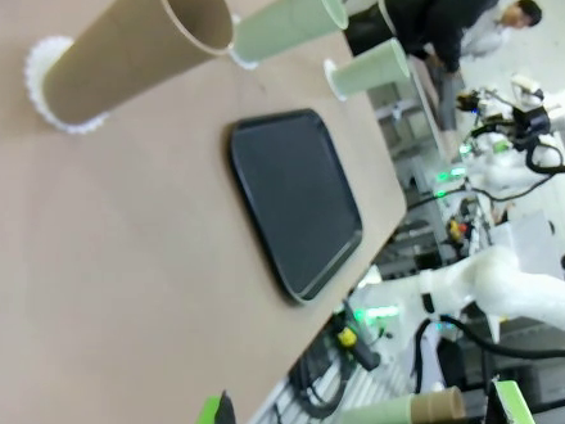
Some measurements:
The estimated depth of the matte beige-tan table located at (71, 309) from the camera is 33.7 centimeters.
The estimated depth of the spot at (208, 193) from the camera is 53.1 centimeters.
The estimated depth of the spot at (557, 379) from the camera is 351.0 centimeters.
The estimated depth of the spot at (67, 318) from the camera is 33.2 centimeters.
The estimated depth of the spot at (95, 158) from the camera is 40.2 centimeters.
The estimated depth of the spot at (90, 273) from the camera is 36.4 centimeters.
